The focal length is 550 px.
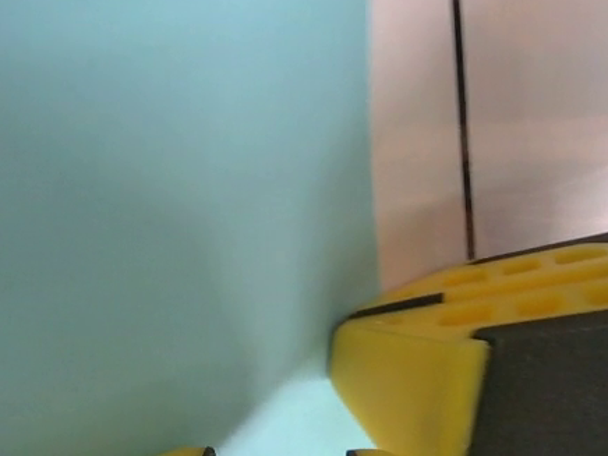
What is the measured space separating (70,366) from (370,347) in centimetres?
5.5

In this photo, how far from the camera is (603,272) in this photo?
4.34 inches

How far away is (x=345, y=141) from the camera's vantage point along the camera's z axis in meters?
0.119

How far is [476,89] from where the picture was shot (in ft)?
0.482

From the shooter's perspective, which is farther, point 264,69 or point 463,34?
point 463,34

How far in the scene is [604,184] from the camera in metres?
0.199

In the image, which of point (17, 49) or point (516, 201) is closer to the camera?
point (17, 49)

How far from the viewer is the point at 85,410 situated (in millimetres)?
87

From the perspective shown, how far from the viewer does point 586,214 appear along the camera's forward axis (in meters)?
0.192

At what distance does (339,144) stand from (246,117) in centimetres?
2.4

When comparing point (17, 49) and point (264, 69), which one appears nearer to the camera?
point (17, 49)

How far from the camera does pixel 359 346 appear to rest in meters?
0.110

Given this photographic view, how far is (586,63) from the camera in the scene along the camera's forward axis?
18.3cm

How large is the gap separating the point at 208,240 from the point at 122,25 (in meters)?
0.038

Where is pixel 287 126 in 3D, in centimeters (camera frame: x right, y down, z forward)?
(-0.3, -2.0, 10.9)

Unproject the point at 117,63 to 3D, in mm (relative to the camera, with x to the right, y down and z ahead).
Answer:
(-29, -26, 87)

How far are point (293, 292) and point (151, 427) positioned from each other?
38 mm
